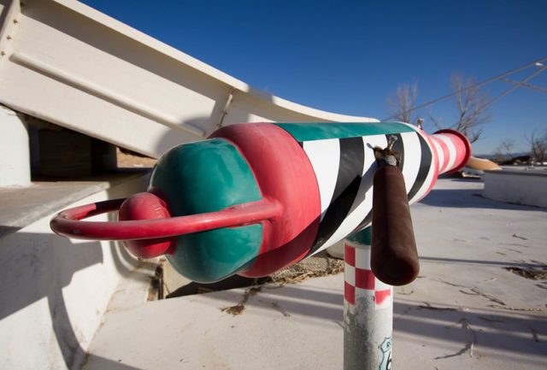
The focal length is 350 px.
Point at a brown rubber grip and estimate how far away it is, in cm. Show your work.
Location: (392, 230)
Opposite edges: (386, 166), (397, 284)
Size in pixels = √((397 − 386)² + (284 − 166)²) = 119 px
True size ≈ 12.8 cm
Distance = focal length × true size ÷ size in pixels = 350 × 12.8 ÷ 119 = 37.6 cm
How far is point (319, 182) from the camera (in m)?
0.463
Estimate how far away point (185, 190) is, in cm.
40.9
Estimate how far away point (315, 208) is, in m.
0.456
